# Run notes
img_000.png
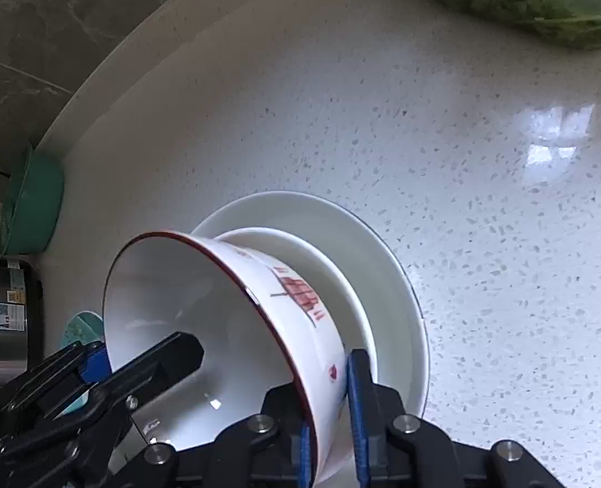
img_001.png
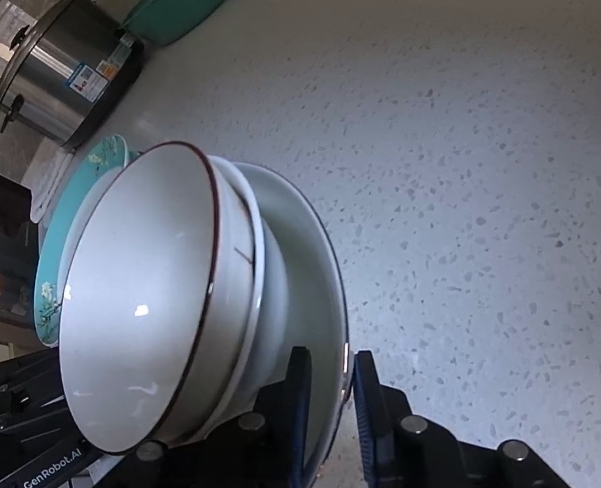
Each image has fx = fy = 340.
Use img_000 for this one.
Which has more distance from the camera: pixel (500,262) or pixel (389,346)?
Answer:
Looks like pixel (500,262).
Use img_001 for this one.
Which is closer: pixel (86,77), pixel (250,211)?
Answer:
Pixel (250,211), by the look of it.
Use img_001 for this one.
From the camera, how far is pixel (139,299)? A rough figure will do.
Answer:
Approximately 146 millimeters.
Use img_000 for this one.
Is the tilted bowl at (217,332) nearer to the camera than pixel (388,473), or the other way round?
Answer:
Pixel (388,473) is in front.
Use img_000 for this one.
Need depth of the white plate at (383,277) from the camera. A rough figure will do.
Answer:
Approximately 131 millimeters.
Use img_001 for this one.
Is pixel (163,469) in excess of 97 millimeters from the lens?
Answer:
No.
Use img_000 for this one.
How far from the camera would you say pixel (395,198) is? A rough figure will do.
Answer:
About 188 millimeters.
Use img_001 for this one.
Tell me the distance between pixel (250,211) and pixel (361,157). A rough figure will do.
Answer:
That's roughly 88 millimeters.
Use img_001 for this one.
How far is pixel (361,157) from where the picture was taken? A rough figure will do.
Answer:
175 millimeters, roughly.
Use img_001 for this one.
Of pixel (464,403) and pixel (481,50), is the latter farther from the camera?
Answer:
Yes.
